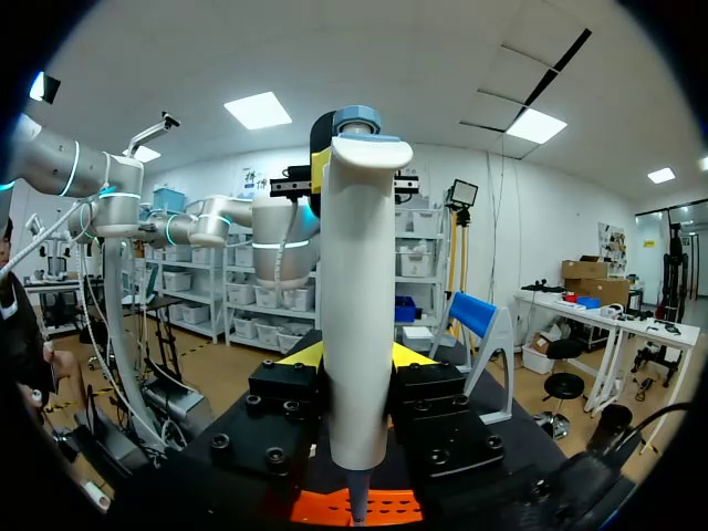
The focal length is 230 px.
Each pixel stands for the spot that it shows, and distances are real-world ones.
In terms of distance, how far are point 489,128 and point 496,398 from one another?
270.5cm

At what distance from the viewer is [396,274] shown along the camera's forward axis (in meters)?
2.214

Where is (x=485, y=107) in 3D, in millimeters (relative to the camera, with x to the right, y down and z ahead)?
(1251, -1497, 1706)

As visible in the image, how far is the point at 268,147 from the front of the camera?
9.423ft

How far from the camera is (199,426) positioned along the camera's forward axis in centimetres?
76.9

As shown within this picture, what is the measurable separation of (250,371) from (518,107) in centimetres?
366.4

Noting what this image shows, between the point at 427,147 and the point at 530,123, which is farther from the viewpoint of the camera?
the point at 427,147

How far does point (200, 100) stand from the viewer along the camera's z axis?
1534mm

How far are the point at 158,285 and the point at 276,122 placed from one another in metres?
2.849

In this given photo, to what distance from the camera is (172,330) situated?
2.388 metres

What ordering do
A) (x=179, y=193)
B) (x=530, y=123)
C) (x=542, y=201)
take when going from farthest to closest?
(x=179, y=193) → (x=542, y=201) → (x=530, y=123)

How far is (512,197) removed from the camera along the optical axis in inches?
101.77

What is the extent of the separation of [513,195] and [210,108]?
152.26 inches

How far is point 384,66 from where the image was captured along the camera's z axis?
1397mm

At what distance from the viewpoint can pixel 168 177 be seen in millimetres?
3081

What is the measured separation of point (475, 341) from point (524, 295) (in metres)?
0.870

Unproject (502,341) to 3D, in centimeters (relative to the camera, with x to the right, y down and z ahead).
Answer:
(27.0, 15.5, 35.8)

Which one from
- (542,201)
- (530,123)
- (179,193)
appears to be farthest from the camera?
(179,193)

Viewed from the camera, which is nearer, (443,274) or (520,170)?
(443,274)

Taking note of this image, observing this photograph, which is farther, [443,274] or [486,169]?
[486,169]

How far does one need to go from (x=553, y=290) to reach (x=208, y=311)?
430.0 cm

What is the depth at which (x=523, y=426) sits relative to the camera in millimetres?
306

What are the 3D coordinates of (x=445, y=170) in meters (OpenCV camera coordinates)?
(1.092, -1.111, 2.668)
